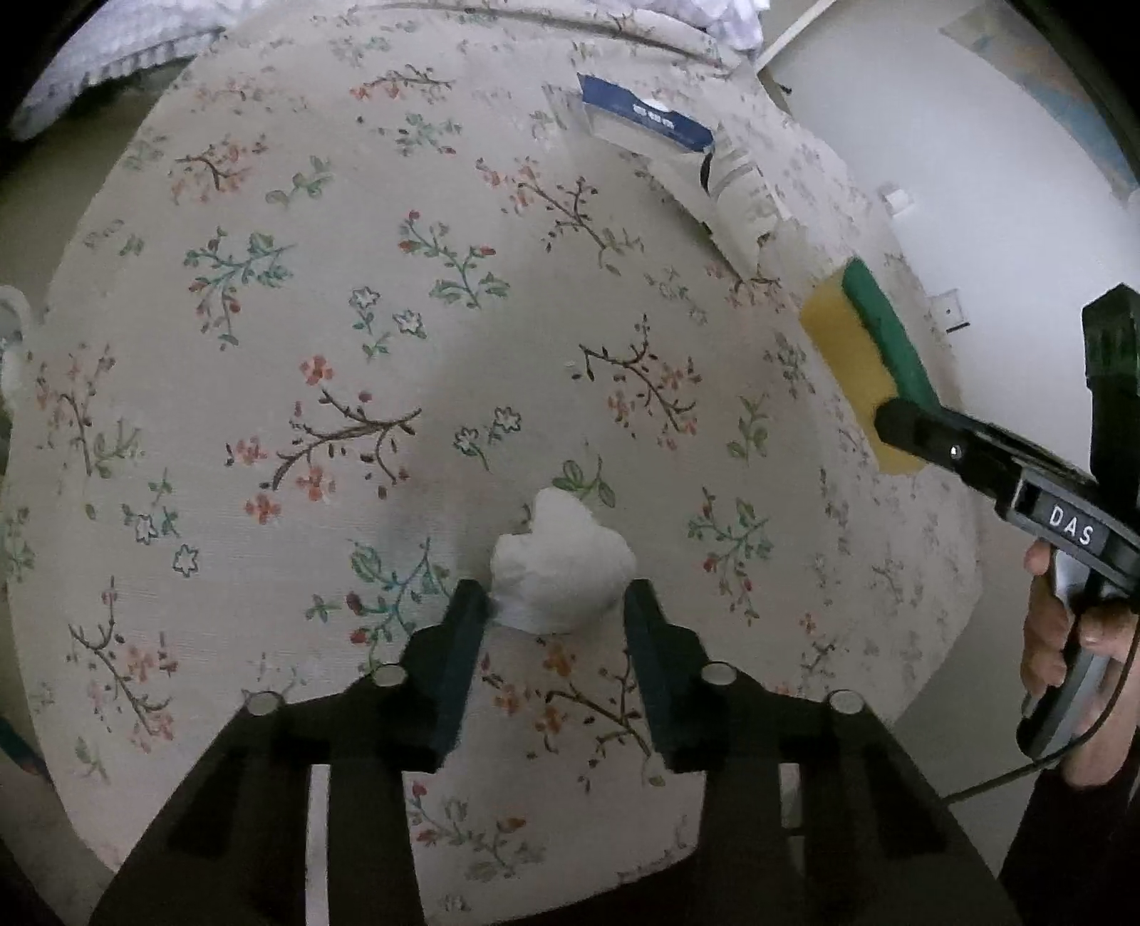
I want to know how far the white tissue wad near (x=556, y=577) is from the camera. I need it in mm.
105 millimeters

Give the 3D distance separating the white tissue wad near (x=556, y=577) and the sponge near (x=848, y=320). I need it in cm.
14 centimeters

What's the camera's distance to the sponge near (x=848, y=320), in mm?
131 millimeters

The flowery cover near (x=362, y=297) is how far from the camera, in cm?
12 centimeters

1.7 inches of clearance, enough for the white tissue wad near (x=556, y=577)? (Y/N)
Y

